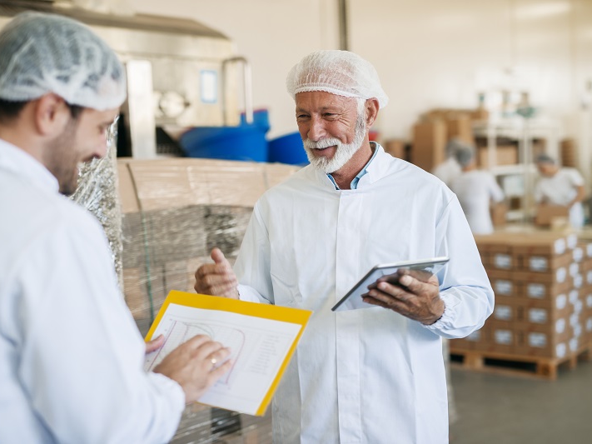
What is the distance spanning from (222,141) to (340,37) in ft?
15.5

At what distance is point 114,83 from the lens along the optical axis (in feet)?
3.86

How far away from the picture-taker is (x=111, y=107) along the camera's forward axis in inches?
46.3

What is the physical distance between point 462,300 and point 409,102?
7.37m

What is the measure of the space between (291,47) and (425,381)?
578 centimetres

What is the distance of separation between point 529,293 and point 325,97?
3898 mm

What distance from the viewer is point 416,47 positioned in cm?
892

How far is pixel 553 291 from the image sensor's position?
5168 millimetres

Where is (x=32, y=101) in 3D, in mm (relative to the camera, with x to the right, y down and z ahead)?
(-419, -192, 1093)

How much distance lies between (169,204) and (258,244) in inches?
27.0

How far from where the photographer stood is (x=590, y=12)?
12959 millimetres

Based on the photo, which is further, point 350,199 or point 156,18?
point 156,18

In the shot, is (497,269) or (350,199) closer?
(350,199)

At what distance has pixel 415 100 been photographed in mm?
8974

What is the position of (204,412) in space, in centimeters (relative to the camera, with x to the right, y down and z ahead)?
(-34, 70, 252)

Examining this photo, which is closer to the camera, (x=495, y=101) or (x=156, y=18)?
(x=156, y=18)

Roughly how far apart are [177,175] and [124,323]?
162 cm

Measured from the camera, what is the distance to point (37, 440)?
104 cm

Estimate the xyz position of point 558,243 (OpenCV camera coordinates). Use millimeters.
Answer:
(2000, 165, 5235)

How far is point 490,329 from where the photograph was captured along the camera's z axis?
18.1 ft

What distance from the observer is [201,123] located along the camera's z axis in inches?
186

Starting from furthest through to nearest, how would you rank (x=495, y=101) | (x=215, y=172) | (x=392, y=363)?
(x=495, y=101)
(x=215, y=172)
(x=392, y=363)

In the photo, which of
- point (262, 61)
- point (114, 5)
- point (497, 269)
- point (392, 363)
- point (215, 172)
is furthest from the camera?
point (262, 61)
